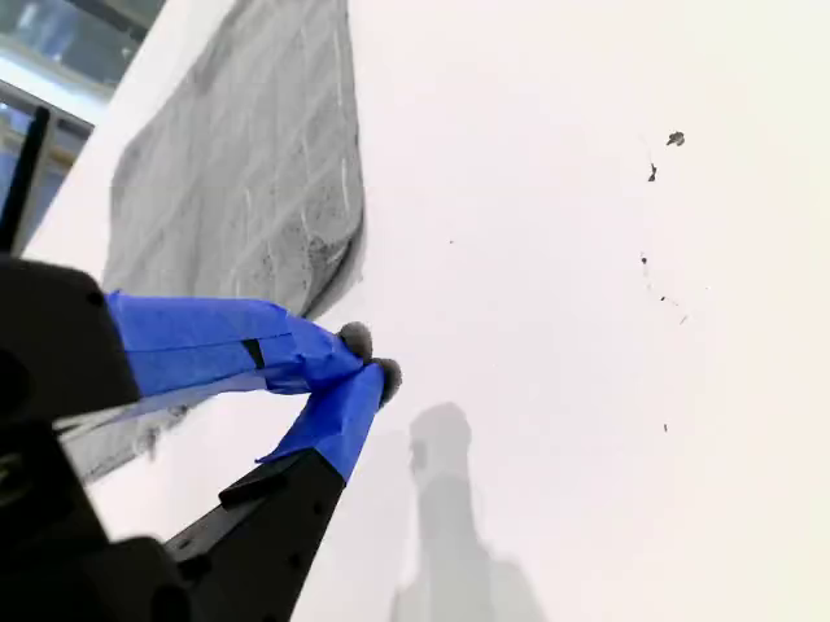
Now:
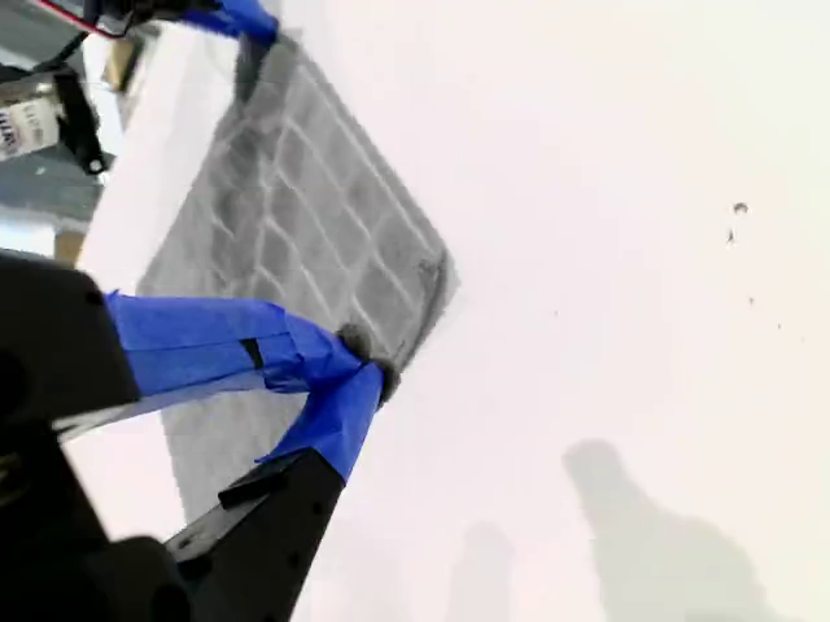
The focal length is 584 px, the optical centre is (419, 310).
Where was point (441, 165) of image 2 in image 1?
[394, 77]
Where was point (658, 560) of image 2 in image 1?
[459, 562]
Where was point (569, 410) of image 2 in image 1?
[426, 366]
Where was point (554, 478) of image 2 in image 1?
[389, 442]
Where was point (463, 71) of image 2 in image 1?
out of view
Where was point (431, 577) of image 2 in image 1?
hidden
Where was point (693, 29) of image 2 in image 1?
out of view
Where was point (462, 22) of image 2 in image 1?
out of view
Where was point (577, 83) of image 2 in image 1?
out of view
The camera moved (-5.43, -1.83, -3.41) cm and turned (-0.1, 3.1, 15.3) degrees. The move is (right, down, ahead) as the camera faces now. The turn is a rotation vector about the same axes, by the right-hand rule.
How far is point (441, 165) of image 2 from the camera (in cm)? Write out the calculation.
Same point in image 1: (394, 77)
Lens distortion: small
Corrected for the turn = (394, 77) rotated by (0.1, -3.1, -15.3) degrees = (301, 93)
Parallax in x = 301 - 441 = -140 px
Pixels from centre = 301 - 419 = -118 px
Depth = (focal length * move right - pixels from centre * move ahead) / parallax = (584 * (-5.43) - (-118) * (-3.41)) / (-140) = (-3171.12 - 402.38) / (-140) = -3573.5 / (-140) = 25.5 cm
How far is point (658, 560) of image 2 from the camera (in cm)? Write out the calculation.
Same point in image 1: (459, 562)
Lens distortion: small
Corrected for the turn = (459, 562) rotated by (0.1, -3.1, -15.3) degrees = (492, 544)
Parallax in x = 492 - 658 = -166 px
Pixels from centre = 492 - 419 = 73 px
Depth = (focal length * move right - pixels from centre * move ahead) / parallax = (584 * (-5.43) - 73 * (-3.41)) / (-166) = (-3171.12 - (-248.93)) / (-166) = -2922.19 / (-166) = 17.6 cm
